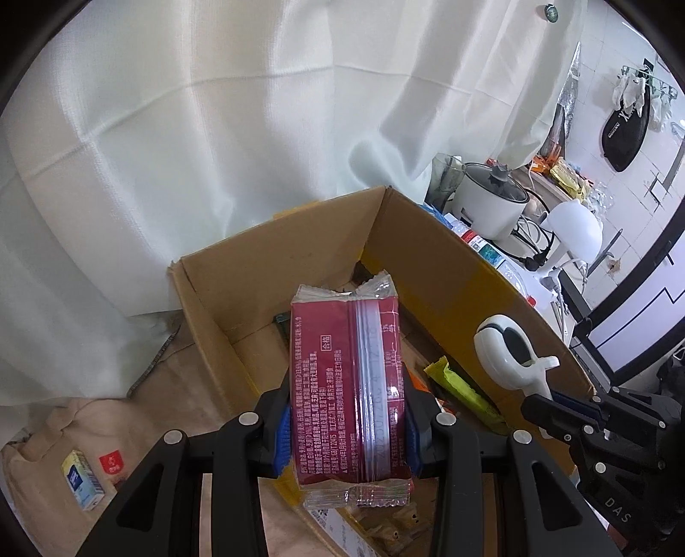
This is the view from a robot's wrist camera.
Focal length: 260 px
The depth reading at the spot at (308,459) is 0.08m.
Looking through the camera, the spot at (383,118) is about 0.31m away.
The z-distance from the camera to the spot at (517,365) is 0.12m.
